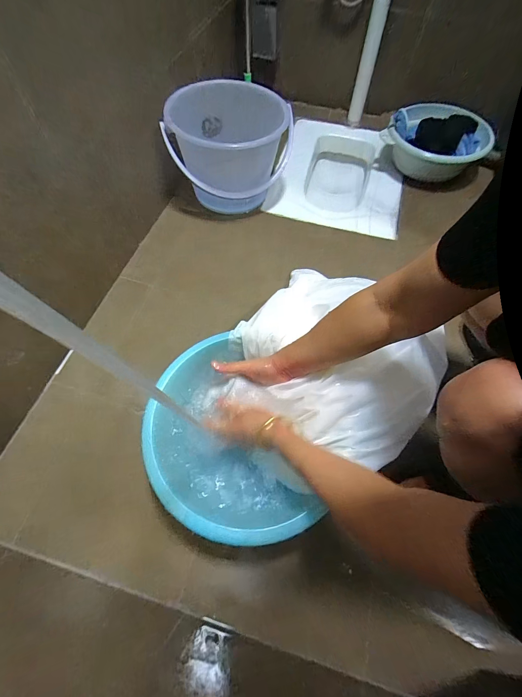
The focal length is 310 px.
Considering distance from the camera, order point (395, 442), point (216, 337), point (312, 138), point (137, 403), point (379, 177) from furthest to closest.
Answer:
point (312, 138), point (379, 177), point (137, 403), point (216, 337), point (395, 442)

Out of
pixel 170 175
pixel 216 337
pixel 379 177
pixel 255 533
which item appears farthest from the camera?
pixel 379 177

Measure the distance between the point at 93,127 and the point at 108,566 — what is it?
843mm

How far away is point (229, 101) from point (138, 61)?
467 mm

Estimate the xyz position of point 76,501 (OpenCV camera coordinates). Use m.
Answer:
(-0.333, 0.275, 0.555)

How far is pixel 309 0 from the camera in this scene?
3.205 feet

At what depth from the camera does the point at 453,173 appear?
2.934ft

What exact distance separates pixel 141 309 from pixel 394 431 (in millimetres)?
615

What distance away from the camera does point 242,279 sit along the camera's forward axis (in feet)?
2.783

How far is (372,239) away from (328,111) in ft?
2.135

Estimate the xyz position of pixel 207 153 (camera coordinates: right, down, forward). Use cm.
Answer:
(-12.9, -47.1, 74.6)

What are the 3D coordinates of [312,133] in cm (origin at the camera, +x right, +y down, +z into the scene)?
(18.8, -78.6, 113.2)

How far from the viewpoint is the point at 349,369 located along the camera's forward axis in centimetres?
50.7

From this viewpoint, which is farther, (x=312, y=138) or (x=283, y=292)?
(x=312, y=138)

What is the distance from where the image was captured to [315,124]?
1137 millimetres

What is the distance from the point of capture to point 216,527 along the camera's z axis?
440 millimetres

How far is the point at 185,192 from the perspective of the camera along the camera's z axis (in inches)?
35.91

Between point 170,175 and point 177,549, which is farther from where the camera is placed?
point 170,175

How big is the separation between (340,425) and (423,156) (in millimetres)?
873

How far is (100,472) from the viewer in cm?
59.0

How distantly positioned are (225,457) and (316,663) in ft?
1.060

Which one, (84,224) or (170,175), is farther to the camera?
(170,175)

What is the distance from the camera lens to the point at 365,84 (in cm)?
104.7
